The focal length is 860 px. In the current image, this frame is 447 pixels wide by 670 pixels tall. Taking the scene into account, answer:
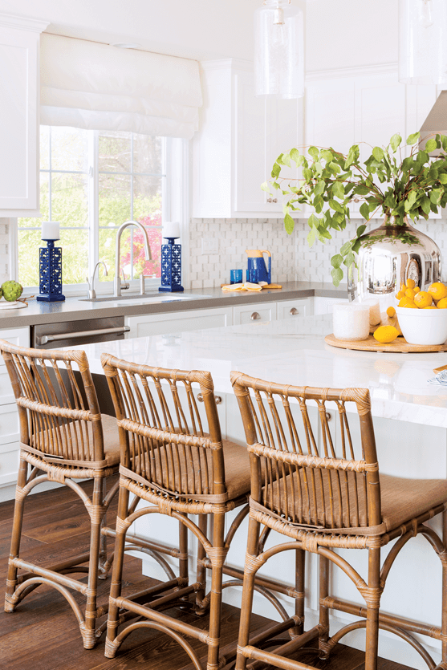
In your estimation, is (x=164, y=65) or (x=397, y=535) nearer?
(x=397, y=535)

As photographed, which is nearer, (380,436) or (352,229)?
(380,436)

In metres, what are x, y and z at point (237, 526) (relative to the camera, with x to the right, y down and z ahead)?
(0.04, 0.54, 2.43)

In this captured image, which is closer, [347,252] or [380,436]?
[380,436]

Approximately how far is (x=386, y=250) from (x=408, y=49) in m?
0.90

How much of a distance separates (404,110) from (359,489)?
396cm

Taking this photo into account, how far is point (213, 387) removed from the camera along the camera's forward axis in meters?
2.19

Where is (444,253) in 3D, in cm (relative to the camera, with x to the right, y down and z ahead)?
(149, -55, 571)

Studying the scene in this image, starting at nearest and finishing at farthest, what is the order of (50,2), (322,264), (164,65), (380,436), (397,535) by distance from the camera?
(397,535), (380,436), (50,2), (164,65), (322,264)

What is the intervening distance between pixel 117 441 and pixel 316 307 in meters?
3.18

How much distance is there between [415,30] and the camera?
2.31 metres

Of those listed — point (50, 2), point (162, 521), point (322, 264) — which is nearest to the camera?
point (162, 521)

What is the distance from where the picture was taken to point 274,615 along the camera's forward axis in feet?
9.30

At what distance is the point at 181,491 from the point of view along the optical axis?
2.38 meters

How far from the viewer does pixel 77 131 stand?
513cm

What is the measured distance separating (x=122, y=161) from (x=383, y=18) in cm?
196

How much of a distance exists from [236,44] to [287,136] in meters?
0.74

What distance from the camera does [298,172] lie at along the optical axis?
5915mm

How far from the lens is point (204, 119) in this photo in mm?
5688

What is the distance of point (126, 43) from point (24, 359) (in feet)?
9.60

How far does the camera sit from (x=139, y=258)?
18.3 feet

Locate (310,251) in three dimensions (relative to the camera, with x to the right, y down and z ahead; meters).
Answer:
(0.66, -0.64, 6.49)

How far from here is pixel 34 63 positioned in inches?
171
